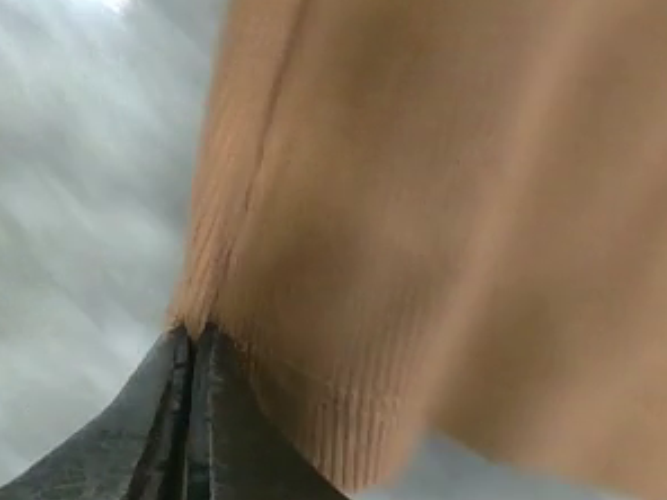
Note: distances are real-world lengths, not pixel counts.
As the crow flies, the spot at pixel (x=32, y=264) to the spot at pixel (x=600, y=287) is 0.097 metres.
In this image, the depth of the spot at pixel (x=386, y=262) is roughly 0.148 metres.
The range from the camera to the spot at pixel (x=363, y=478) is 0.167 metres.
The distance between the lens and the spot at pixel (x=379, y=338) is 0.154 metres.
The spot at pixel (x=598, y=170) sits 0.144 metres from the camera.
